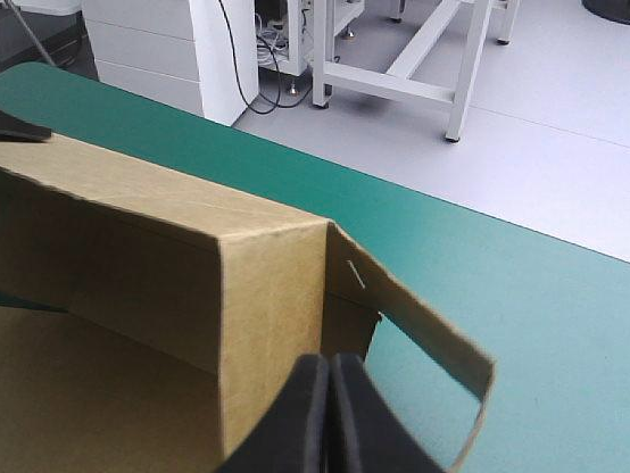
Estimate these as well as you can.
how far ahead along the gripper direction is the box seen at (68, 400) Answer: 253 mm
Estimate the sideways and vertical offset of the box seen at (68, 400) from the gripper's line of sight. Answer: left by 192 mm / down by 186 mm
